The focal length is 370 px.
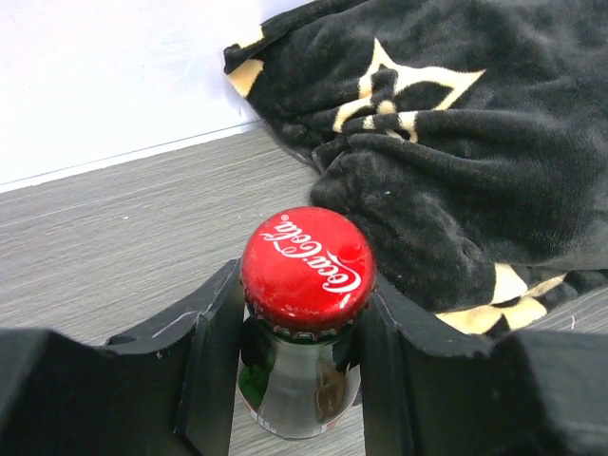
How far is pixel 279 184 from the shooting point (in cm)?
38.3

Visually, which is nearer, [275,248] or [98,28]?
[275,248]

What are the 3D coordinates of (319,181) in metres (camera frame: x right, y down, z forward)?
(0.015, -0.047, 0.366)

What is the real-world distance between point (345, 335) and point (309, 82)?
305mm

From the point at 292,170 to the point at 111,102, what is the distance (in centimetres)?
19.0

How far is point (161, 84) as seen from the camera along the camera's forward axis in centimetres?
36.7

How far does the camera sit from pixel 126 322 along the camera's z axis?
1.011 feet

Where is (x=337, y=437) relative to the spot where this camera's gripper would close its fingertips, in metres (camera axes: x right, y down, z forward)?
(0.027, 0.135, 0.120)

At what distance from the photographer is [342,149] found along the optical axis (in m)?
0.36

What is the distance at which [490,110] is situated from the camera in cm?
26.7

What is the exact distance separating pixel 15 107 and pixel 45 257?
0.14 meters

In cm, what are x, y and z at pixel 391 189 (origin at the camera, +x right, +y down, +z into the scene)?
(6.8, -3.1, 28.7)

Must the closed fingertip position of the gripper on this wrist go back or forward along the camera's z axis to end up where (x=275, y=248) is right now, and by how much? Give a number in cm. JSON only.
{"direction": "back", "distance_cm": 3.6}

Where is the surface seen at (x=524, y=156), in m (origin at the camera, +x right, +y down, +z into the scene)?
(0.148, -0.049, 0.248)

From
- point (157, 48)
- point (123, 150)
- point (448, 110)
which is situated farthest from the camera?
point (123, 150)

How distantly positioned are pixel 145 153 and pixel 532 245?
0.37 meters

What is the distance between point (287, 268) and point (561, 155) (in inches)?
8.76

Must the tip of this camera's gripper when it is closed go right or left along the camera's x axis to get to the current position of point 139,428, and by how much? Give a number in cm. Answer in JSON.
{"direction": "left", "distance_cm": 2.4}

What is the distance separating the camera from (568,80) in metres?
0.26

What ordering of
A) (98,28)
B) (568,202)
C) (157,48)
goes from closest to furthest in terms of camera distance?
(568,202)
(98,28)
(157,48)

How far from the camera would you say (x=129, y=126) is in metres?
0.39

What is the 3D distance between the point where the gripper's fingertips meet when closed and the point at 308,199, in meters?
0.23

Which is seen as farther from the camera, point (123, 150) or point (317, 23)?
point (123, 150)

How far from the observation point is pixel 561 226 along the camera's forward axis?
24.7 centimetres

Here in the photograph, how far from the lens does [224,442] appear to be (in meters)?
0.11

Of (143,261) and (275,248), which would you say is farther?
(143,261)
